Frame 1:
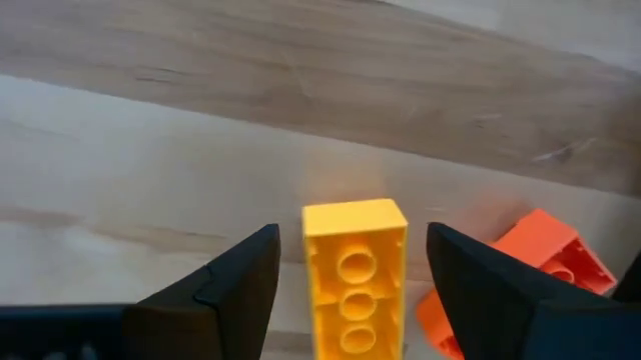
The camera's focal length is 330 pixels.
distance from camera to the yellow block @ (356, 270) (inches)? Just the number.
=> 4.1
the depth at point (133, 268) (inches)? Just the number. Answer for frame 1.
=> 4.9
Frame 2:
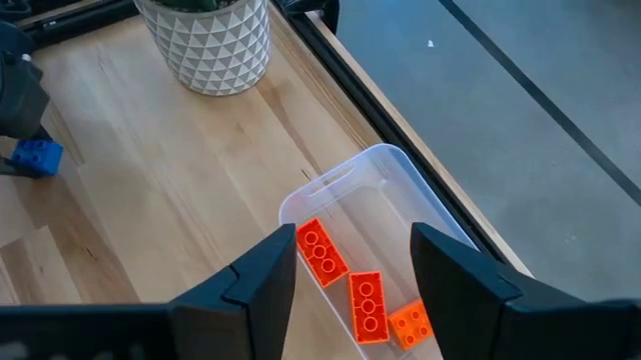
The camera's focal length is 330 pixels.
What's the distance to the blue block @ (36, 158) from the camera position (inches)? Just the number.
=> 12.4
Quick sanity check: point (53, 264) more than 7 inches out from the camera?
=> Yes.
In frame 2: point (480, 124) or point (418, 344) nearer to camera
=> point (418, 344)
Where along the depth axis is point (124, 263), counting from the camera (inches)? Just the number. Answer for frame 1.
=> 4.9
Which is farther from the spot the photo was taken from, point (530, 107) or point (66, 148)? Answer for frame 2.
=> point (530, 107)
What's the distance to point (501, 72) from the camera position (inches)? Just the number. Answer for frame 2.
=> 64.8
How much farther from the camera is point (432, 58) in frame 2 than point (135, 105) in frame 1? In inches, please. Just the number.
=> 60.3
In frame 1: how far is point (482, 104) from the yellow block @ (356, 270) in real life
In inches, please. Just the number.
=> 2.8
